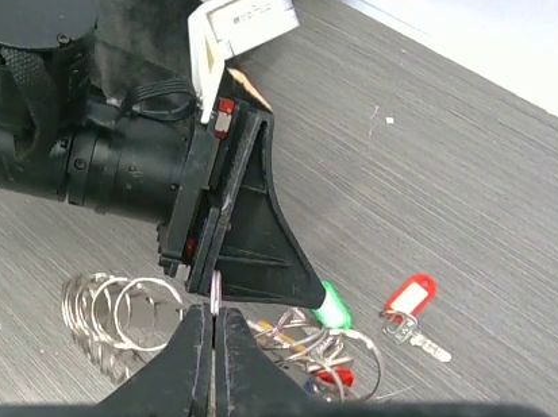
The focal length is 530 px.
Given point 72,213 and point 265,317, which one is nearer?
point 265,317

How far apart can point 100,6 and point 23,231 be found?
204 mm

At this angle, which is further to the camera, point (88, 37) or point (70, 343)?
point (70, 343)

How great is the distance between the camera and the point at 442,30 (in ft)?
1.94

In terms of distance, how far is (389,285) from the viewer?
1.429ft

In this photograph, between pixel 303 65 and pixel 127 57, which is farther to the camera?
pixel 303 65

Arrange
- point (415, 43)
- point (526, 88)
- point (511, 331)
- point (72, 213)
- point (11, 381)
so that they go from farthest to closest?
point (415, 43) > point (526, 88) > point (72, 213) > point (511, 331) > point (11, 381)

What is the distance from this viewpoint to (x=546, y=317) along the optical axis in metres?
0.42

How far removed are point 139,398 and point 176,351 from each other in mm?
24

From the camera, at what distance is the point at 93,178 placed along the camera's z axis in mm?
246

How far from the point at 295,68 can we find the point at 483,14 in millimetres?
187

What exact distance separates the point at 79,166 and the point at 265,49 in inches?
14.85

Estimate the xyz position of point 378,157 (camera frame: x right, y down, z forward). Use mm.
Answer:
(90, -46, 506)

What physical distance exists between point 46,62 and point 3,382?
0.29 m

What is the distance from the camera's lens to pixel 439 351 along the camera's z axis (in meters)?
0.41

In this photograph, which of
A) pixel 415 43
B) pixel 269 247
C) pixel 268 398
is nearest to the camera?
pixel 268 398

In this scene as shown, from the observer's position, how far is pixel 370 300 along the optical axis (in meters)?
0.43

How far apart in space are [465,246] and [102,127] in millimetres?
327

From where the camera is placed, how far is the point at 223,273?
0.28 metres

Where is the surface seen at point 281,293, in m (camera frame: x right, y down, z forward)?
(0.001, 0.048, 0.299)

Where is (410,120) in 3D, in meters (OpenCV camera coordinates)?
(0.123, -0.083, 0.530)

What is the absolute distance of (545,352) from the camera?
41.0 cm

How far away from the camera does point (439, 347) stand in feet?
1.33
